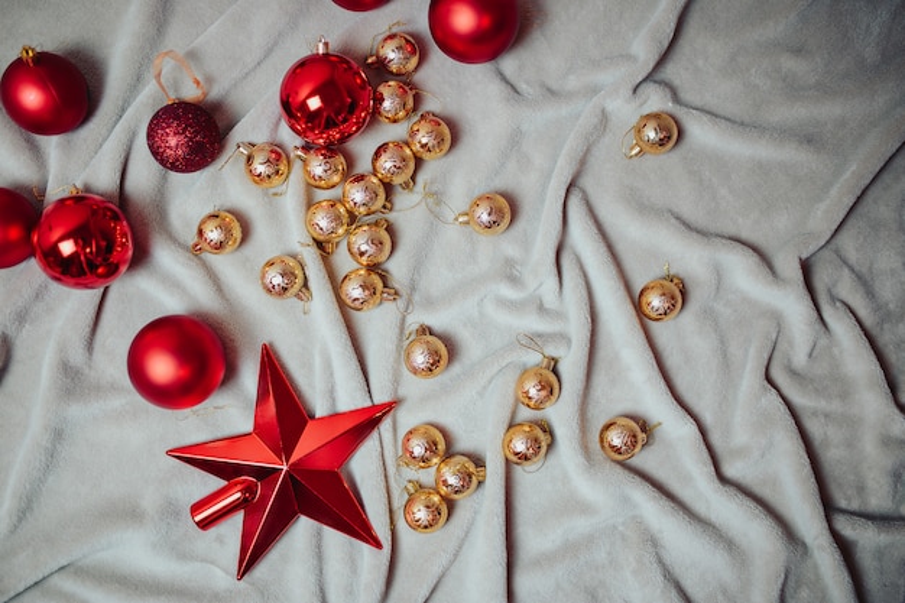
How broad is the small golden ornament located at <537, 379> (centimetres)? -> Approximately 2.9 cm
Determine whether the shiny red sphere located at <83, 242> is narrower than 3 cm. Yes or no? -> No
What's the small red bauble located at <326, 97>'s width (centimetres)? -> Approximately 5.5 cm
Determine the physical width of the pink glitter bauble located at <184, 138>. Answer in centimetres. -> Approximately 4.7 cm
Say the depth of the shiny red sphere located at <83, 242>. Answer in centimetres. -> Approximately 54.0 cm
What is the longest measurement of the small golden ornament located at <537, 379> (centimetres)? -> Approximately 4.8 cm
